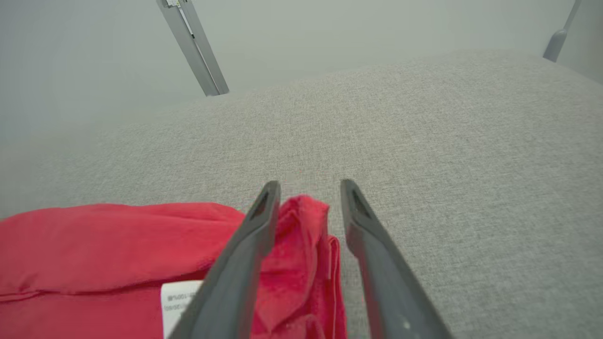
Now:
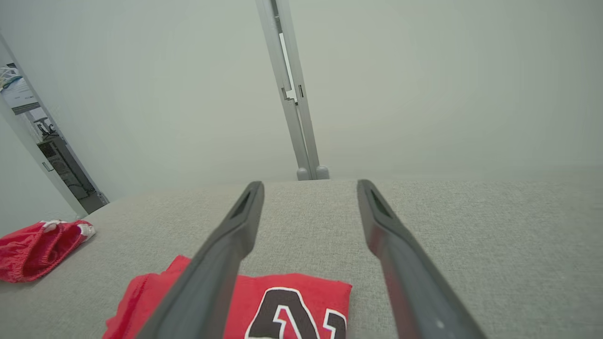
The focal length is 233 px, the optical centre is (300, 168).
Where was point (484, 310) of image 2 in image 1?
[332, 182]
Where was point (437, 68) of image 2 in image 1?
out of view
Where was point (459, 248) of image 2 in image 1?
[323, 132]
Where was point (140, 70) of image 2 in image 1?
out of view
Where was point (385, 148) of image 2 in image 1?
[294, 61]
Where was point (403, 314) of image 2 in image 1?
on the gripper
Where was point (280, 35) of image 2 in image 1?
out of view
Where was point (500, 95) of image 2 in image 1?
out of view
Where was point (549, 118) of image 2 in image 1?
[448, 15]
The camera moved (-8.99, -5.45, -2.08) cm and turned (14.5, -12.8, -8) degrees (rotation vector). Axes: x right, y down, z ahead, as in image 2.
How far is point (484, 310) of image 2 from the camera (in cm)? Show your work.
In image 1: (332, 182)
Lens distortion: too large to triangulate
Depth ≈ 17.9 cm
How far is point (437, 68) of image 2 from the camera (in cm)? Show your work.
In image 1: out of view, so can't triangulate
Depth ≈ 56.1 cm
